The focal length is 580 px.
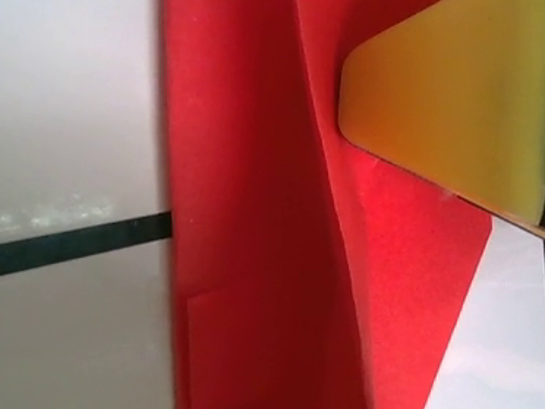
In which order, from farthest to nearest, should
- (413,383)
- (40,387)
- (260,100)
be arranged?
(413,383), (260,100), (40,387)

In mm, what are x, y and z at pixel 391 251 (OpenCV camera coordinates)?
(25, 10, 120)

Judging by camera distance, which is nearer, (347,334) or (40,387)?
(40,387)

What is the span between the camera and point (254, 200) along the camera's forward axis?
0.316ft

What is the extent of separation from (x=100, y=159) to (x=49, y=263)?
1.6 cm

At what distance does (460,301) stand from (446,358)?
15 millimetres

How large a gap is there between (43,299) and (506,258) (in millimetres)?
128

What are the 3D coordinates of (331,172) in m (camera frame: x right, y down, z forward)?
(0.010, -0.006, 0.101)

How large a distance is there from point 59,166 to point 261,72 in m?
0.04

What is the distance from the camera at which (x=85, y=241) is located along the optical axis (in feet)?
0.27

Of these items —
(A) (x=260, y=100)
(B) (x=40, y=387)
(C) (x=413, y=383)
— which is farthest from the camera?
(C) (x=413, y=383)

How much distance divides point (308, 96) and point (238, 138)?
14mm

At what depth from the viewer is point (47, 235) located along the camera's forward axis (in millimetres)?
78

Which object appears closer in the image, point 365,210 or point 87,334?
point 87,334

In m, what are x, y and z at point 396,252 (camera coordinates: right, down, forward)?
(0.026, 0.010, 0.122)

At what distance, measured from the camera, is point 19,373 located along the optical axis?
7.5cm

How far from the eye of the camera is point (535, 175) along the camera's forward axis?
70 mm

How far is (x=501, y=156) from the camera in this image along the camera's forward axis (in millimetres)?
73

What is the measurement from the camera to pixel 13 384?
0.07m

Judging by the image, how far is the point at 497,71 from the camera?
0.242ft

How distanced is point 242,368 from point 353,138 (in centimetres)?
4.2

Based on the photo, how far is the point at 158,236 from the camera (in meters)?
0.09

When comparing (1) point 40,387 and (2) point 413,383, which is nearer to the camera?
(1) point 40,387
